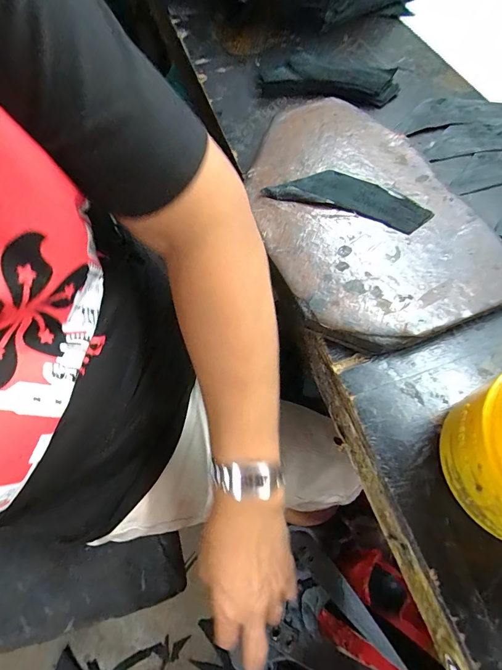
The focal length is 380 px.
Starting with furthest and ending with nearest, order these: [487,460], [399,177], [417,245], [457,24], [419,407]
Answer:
1. [457,24]
2. [399,177]
3. [417,245]
4. [419,407]
5. [487,460]

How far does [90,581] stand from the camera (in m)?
0.417

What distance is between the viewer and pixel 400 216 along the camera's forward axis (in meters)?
0.308

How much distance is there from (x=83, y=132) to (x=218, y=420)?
190 mm

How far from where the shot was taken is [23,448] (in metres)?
0.190

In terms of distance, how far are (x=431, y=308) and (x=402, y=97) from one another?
0.268m

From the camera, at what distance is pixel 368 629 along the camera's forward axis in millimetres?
384

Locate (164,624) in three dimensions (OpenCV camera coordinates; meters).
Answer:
(-0.188, 0.631, 0.818)

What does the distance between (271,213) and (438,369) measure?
182 millimetres

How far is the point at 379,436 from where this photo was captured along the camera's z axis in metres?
0.254

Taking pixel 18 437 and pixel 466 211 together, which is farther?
pixel 466 211

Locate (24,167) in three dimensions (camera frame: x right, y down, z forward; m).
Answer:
(-0.098, -0.073, 0.163)

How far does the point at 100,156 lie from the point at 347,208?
8.02 inches

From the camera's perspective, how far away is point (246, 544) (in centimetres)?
28.2

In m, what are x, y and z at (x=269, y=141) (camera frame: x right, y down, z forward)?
(0.018, -0.193, 0.375)

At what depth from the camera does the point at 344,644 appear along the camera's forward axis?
0.464 metres

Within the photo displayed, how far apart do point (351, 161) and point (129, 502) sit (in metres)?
0.381

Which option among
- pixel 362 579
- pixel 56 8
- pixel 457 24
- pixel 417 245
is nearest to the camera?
pixel 56 8

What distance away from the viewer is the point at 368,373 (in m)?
0.273

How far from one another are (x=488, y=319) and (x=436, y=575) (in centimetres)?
18.0

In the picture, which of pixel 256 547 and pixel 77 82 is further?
pixel 256 547

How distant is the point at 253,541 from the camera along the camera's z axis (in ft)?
0.929
